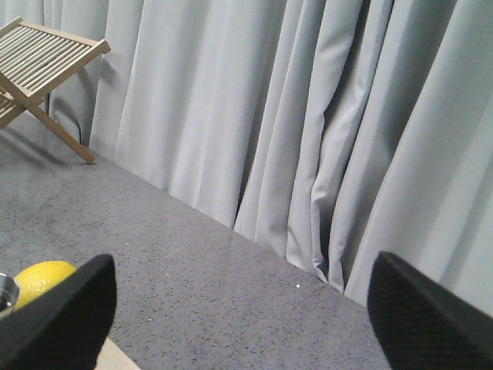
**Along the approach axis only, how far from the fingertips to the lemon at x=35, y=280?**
about 0.189 meters

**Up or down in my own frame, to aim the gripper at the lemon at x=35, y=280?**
down

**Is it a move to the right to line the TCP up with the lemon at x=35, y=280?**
no

